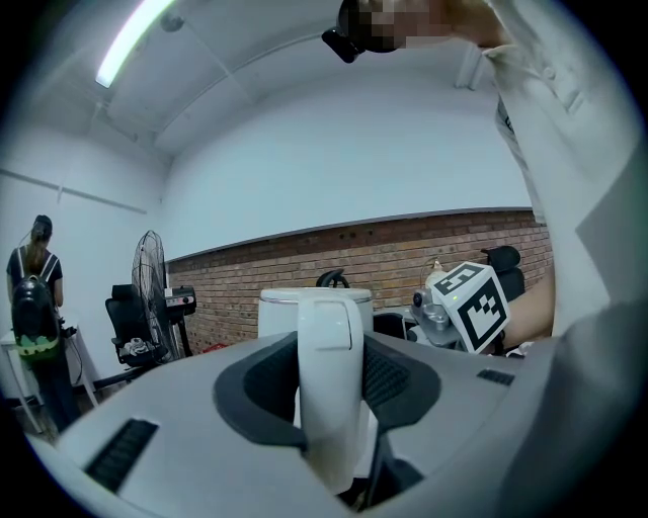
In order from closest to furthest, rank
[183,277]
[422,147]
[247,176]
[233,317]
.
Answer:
[422,147] → [247,176] → [233,317] → [183,277]

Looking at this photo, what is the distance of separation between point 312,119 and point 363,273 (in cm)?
122.4

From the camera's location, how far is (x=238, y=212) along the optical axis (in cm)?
99.6

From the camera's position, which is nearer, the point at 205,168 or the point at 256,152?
the point at 256,152

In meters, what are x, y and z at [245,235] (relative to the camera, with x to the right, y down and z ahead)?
(-0.555, -0.168, 0.972)

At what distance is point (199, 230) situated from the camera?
107.2cm

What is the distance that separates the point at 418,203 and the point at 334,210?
49.7 centimetres

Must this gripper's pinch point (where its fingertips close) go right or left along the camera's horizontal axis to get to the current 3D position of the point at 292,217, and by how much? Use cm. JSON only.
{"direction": "left", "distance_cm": 22.0}

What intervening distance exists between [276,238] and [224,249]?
521 mm

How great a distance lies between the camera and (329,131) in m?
0.908

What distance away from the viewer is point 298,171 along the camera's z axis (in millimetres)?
926

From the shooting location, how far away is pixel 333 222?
0.866 meters

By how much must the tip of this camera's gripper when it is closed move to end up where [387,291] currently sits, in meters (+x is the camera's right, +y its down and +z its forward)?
(0.373, 0.150, 0.803)

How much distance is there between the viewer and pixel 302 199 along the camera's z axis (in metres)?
0.909

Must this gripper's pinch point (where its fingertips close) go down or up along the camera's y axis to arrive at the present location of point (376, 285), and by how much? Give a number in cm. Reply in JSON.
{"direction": "down", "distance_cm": 11.2}

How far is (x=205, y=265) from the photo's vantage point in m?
1.200

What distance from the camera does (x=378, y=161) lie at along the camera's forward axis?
83.9cm

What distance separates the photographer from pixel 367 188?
0.842m

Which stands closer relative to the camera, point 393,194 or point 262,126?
point 393,194

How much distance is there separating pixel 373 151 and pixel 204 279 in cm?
173.0

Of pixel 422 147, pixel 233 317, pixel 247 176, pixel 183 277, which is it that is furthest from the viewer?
pixel 183 277

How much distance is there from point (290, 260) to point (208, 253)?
0.842 metres

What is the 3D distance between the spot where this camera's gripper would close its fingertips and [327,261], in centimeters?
88.5

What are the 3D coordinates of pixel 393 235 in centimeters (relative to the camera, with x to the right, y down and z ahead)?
(42.8, -15.7, 92.8)

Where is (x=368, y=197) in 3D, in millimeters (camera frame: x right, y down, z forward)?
(241, -361, 838)

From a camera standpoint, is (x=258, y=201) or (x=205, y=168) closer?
(x=258, y=201)

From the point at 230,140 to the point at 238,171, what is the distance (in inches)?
18.49
